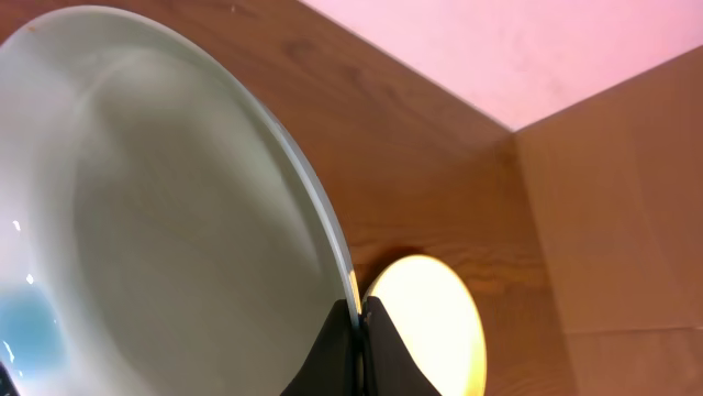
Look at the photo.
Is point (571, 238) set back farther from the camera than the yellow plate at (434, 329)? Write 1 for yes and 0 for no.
1
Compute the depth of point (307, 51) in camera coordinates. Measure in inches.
Close to 17.5 inches.
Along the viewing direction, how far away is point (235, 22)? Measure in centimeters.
38.5 centimeters.
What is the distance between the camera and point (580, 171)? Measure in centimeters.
I'd estimate 64.0 centimeters.
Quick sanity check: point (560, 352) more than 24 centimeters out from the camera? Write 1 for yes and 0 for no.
1
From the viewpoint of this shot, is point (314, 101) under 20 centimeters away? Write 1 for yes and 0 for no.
0
